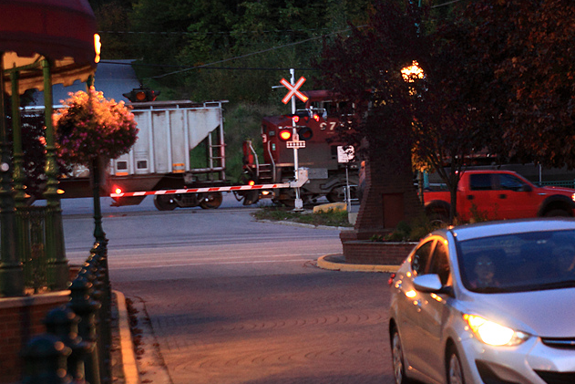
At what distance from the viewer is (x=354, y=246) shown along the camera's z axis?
25.6 metres

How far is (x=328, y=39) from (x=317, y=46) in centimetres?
472

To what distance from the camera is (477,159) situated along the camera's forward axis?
1538 inches

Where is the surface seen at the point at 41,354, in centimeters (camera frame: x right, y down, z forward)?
(-80, 53, 384)

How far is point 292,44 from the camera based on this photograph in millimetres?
76008

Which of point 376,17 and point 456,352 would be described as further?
point 376,17

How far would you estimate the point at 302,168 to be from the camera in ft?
164

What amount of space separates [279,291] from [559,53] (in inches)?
265

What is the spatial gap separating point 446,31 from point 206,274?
25.3ft

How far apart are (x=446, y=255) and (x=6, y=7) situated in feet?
16.0

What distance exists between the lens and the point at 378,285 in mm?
21331

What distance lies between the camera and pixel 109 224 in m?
44.0

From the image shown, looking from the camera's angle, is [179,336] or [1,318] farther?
[179,336]

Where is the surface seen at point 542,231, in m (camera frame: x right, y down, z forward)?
(2.20, 0.34, 10.09)

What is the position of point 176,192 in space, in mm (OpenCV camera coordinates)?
(-4810, -3, 50588)

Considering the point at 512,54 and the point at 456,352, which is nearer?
the point at 456,352

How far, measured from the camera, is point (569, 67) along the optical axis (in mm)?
21440

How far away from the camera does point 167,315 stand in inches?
714

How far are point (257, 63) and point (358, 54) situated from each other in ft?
160

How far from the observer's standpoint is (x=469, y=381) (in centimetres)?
877

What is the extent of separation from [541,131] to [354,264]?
5.09 metres

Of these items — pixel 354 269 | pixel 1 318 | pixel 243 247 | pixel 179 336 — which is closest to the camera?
pixel 1 318

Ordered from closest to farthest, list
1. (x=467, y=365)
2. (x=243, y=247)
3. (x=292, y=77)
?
(x=467, y=365), (x=243, y=247), (x=292, y=77)
